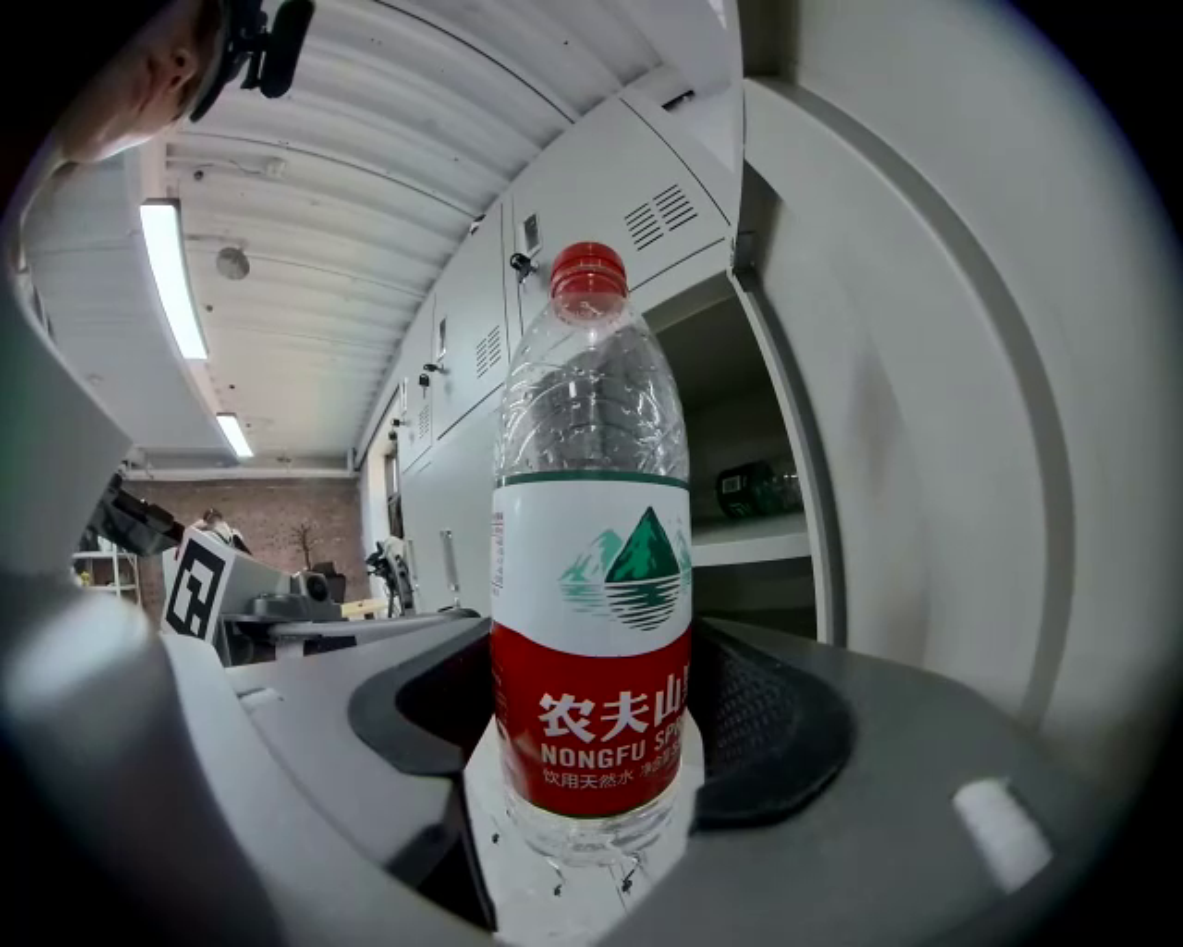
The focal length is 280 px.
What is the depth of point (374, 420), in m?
2.629
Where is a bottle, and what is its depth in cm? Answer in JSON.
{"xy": [594, 465], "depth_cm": 7.2}
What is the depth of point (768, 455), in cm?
48.4
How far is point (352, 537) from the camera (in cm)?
329.4
